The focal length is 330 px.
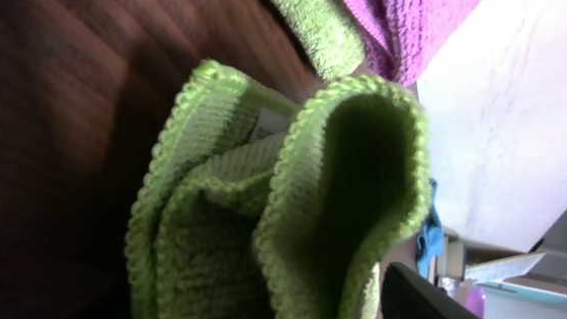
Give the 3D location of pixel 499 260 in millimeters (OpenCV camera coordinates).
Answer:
(969, 455, 1494)

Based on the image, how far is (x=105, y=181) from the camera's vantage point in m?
0.079

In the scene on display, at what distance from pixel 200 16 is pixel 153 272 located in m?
0.078

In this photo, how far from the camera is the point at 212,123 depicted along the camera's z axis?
8.3 cm

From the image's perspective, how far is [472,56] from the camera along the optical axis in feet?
1.774

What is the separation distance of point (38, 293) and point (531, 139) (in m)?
0.868

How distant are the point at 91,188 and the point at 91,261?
0.058 feet

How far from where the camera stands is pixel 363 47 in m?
0.171

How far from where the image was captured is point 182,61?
9.9 cm

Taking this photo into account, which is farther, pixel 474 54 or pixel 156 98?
pixel 474 54

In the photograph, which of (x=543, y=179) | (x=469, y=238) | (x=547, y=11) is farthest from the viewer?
(x=469, y=238)

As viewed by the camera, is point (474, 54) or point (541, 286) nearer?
point (474, 54)

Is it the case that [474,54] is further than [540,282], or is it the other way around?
[540,282]

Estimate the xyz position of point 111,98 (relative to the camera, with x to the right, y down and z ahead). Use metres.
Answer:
(-0.042, -0.015, 0.079)

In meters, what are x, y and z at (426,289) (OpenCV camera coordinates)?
(0.033, 0.030, 0.076)

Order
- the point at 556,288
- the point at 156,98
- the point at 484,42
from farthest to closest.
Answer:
the point at 556,288
the point at 484,42
the point at 156,98

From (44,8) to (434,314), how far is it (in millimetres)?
100

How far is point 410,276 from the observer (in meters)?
0.083

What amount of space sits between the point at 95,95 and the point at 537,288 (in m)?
2.633

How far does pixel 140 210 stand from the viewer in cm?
7.2

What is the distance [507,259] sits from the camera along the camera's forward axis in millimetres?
1478

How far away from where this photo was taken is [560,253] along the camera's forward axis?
61.51 inches
